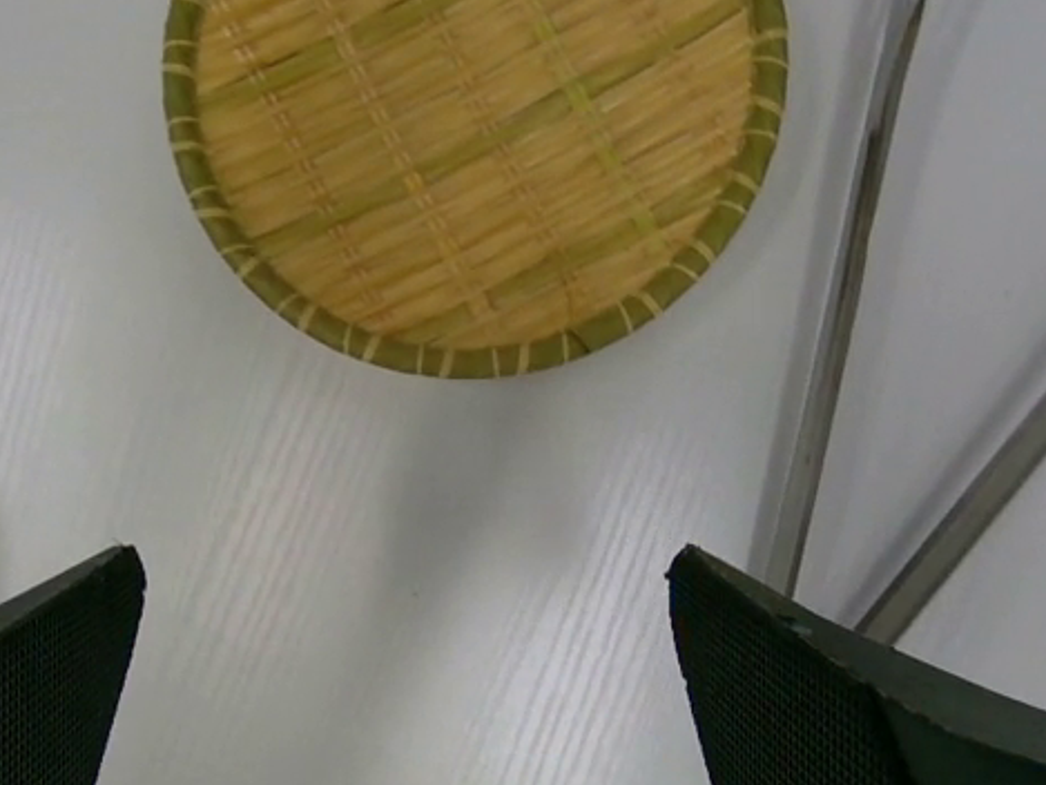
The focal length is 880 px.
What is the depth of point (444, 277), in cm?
25.9
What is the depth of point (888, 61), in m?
0.26
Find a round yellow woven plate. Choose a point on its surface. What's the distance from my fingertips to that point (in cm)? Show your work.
Where the fingertips would meet: at (399, 559), depth ≈ 14.9 cm
Round yellow woven plate: at (473, 126), depth ≈ 26.2 cm
Ahead = object depth - fingertip depth = 26.2 - 14.9 = 11.3 cm
Right of the fingertips ≈ 2.0 cm
Down from the fingertips ≈ -11.5 cm
Straight-line distance = √(ahead² + right² + down²) = √(11.3² + 2.0² + (-11.5)²) = 16.2 cm
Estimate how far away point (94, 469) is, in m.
0.28
